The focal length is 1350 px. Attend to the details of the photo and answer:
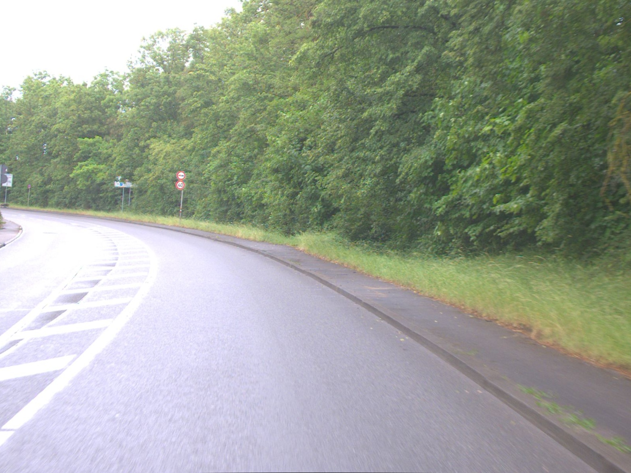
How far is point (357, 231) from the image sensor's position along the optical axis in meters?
44.0

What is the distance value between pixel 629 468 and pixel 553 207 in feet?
70.5

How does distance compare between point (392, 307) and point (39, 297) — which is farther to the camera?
point (39, 297)

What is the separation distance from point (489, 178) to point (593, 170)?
5968 mm

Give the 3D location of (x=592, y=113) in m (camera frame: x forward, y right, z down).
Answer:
(26.70, 5.47, -2.42)

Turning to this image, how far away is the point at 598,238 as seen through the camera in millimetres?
26369

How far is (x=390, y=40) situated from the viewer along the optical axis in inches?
1477

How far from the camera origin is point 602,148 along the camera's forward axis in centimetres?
2656

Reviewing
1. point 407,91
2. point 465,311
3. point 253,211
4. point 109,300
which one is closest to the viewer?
point 465,311

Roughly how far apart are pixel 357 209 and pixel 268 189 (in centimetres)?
2469

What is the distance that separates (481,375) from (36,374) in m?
4.10

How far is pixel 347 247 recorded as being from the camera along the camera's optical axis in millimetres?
40194

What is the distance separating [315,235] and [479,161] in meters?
17.9

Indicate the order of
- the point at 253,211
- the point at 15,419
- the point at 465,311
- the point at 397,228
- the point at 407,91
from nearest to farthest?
the point at 15,419 → the point at 465,311 → the point at 407,91 → the point at 397,228 → the point at 253,211

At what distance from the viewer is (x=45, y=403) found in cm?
1073

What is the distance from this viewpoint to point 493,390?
38.5 ft

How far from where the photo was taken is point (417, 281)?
25839mm

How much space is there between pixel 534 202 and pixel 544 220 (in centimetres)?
129

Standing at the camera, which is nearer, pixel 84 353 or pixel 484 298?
pixel 84 353

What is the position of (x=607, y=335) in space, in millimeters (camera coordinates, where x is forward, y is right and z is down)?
(13978, 3020, 1018)

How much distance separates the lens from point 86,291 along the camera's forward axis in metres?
24.4

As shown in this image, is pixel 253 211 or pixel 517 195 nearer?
pixel 517 195

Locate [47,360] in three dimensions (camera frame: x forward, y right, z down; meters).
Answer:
(13.62, -2.71, 1.24)
